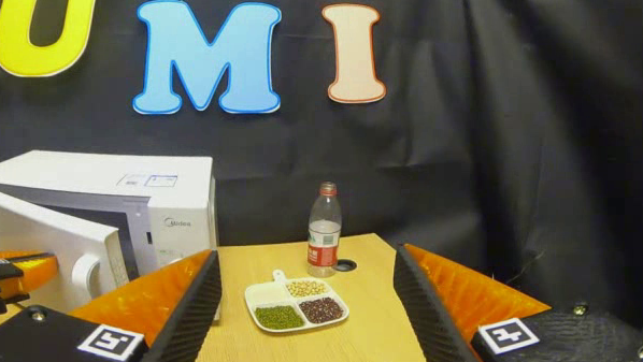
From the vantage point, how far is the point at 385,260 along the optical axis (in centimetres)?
74.9

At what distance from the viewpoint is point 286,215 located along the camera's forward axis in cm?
85.3

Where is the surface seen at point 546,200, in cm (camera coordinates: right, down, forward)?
(55.4, 8.7, 72.8)

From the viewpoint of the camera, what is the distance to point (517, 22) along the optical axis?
689 mm

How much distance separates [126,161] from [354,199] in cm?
55.7

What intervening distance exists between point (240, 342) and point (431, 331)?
439 millimetres

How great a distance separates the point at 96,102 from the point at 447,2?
3.200ft

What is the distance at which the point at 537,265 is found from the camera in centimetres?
74.8

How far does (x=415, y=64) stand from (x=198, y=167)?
63.2 cm

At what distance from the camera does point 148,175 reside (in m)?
0.521

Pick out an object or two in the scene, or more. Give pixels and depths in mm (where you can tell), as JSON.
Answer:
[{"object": "microwave", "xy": [115, 189], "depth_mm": 427}, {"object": "water bottle", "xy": [323, 232]}]

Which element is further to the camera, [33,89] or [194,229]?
[33,89]

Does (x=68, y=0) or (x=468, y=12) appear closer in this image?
(x=68, y=0)

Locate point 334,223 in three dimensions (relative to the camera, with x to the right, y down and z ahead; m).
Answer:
(0.026, 0.094, 0.655)

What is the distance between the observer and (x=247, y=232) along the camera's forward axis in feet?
2.726

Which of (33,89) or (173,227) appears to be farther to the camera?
(33,89)

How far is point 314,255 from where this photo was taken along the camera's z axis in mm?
670

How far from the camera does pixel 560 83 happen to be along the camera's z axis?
64.0 cm
